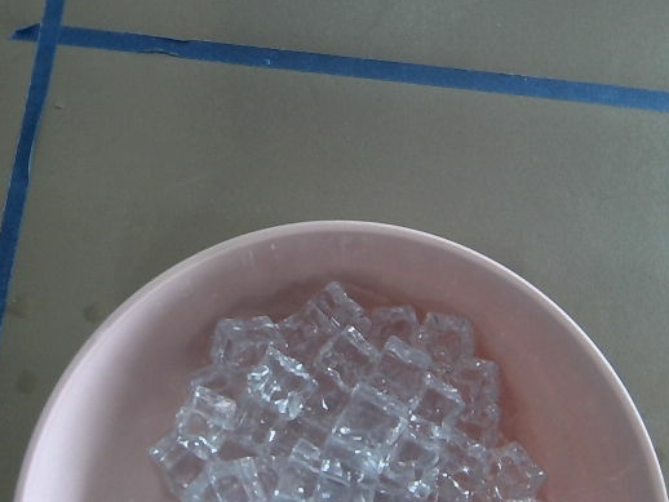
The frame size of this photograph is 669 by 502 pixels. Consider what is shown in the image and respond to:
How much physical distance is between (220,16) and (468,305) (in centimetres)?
19.5

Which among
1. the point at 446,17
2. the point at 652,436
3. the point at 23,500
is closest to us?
the point at 23,500

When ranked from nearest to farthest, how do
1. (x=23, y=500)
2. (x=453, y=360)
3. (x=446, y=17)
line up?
1. (x=23, y=500)
2. (x=453, y=360)
3. (x=446, y=17)

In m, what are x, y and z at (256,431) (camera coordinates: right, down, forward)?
(-0.031, 0.072, 0.237)

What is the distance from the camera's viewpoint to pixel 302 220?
29.3cm

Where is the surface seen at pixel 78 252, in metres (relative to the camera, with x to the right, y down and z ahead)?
(-0.126, 0.001, 0.292)

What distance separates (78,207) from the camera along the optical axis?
29.4 cm

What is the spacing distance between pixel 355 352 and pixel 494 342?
55mm

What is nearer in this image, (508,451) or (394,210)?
(508,451)

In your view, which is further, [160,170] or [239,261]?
[160,170]

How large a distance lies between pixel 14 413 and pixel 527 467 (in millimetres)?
235

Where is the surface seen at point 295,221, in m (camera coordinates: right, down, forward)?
(-0.019, -0.015, 0.293)

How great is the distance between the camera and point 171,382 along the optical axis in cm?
24.4

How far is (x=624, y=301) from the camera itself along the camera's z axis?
0.948 ft

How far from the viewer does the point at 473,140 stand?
11.70 inches

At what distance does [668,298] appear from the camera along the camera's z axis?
28.9cm

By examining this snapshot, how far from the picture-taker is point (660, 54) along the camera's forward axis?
301 millimetres

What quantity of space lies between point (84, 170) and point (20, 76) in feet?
0.200

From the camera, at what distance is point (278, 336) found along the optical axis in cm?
24.7

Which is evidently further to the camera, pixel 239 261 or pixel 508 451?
pixel 508 451

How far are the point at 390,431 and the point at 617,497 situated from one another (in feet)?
0.264

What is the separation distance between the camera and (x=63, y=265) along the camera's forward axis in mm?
291

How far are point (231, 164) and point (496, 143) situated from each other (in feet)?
0.432
